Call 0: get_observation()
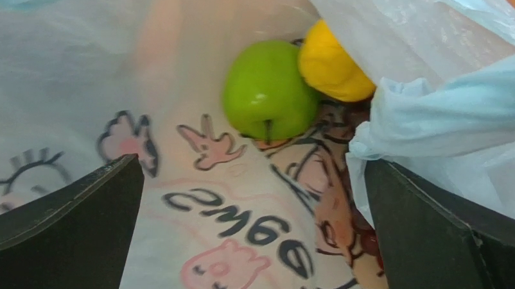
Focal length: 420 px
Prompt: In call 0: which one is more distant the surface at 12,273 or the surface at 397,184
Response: the surface at 397,184

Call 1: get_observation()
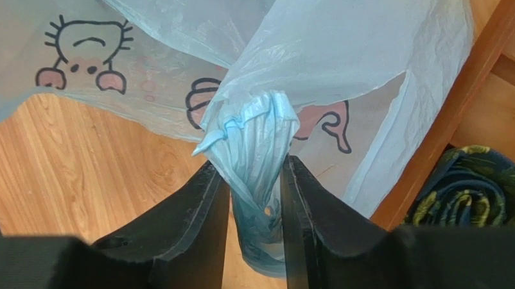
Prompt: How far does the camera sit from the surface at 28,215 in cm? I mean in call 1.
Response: 38.4 cm

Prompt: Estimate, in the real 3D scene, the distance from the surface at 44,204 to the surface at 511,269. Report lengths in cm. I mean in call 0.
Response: 9.6 cm

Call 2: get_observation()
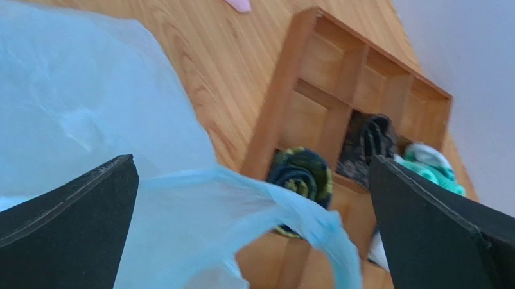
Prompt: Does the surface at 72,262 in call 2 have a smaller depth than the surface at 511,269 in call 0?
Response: nope

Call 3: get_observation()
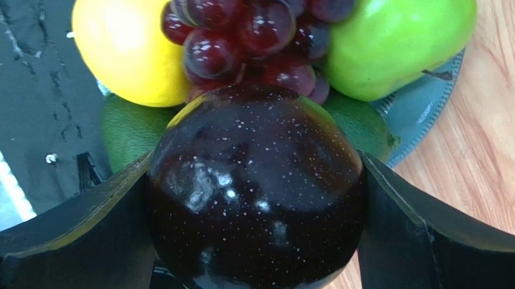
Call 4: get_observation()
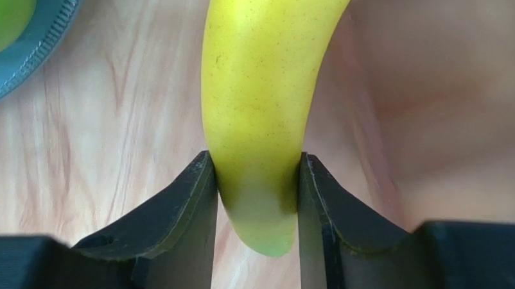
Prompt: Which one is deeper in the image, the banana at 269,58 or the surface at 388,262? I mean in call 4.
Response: the banana at 269,58

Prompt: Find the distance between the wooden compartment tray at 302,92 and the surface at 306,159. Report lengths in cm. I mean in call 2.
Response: 9.5 cm

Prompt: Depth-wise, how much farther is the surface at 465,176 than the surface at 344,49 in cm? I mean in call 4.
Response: 8.6 cm

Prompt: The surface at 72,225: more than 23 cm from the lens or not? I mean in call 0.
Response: nope

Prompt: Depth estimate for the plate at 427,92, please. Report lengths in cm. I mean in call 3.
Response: 23.6 cm

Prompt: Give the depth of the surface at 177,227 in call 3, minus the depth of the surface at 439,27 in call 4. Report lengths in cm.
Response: -7.1 cm

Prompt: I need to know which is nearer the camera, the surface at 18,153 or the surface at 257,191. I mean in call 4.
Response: the surface at 257,191

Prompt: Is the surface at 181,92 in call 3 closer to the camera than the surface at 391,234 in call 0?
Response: nope

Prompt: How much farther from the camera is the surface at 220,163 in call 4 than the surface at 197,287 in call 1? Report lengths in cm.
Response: 5.3 cm

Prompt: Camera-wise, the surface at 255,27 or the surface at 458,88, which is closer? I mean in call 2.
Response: the surface at 255,27

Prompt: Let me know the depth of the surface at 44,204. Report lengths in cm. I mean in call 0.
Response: 9.8 cm

